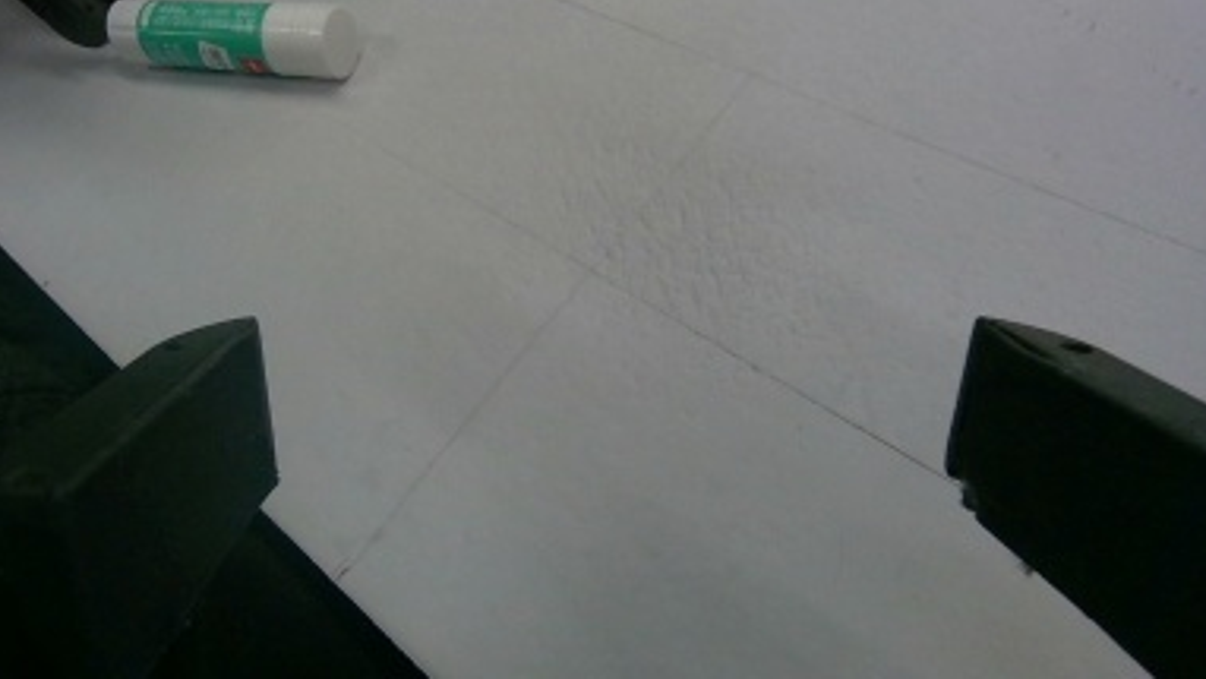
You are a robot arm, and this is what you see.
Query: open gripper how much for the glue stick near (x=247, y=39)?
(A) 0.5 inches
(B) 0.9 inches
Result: B
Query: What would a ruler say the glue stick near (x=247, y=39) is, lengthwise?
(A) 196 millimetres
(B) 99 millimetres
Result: B
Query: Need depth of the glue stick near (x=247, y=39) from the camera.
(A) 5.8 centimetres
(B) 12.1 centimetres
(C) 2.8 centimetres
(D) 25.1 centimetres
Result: D
